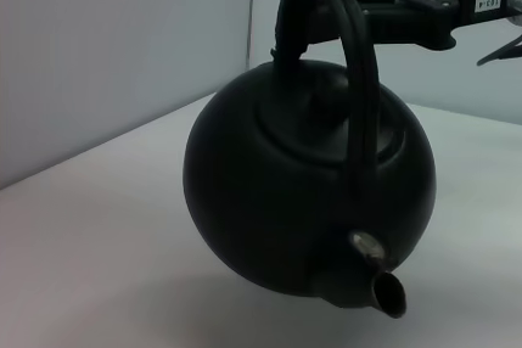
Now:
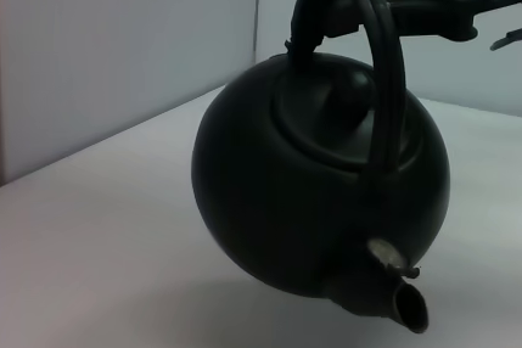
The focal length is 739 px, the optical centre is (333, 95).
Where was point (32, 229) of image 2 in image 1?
[20, 238]
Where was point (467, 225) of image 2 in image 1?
[459, 234]
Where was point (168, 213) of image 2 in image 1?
[158, 222]
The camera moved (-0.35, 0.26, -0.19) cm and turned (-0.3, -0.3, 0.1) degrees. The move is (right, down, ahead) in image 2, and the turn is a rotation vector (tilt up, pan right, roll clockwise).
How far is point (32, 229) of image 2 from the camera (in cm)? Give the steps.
In image 1: (20, 238)
Lens distortion: small
Corrected for the turn = (20, 238) rotated by (0.3, 0.3, -0.1) degrees = (25, 234)
Parallax in x = 25 - 32 = -7 px, too small to triangulate
Estimated depth ≈ 47.3 cm
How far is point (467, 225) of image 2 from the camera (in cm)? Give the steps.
In image 1: (459, 234)
Lens distortion: small
Corrected for the turn = (459, 234) rotated by (0.3, 0.3, -0.1) degrees = (463, 230)
Parallax in y = 230 - 225 = 5 px, too small to triangulate
Estimated depth ≈ 52.7 cm
